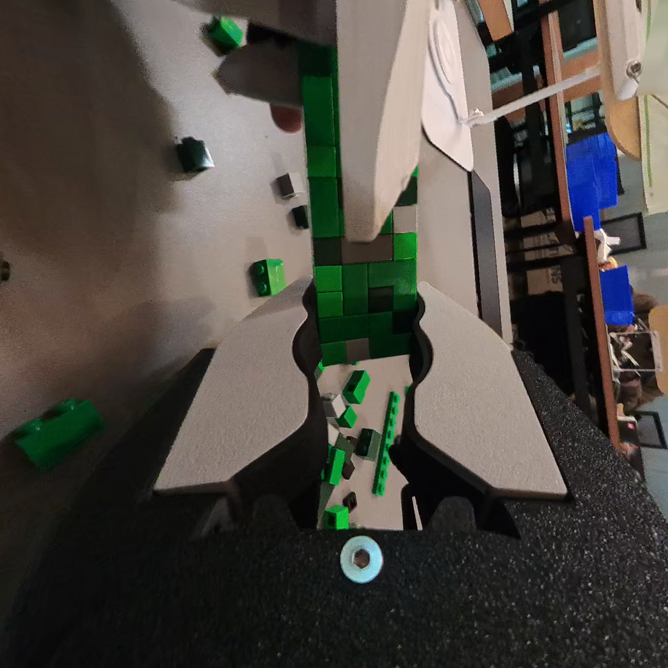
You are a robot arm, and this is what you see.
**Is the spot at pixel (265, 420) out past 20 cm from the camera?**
No.

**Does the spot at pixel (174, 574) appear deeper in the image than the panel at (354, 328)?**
No.

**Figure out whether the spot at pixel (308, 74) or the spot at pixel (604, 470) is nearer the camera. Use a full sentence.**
Of the spot at pixel (604, 470) and the spot at pixel (308, 74), the one in front from the camera's view is the spot at pixel (604, 470).

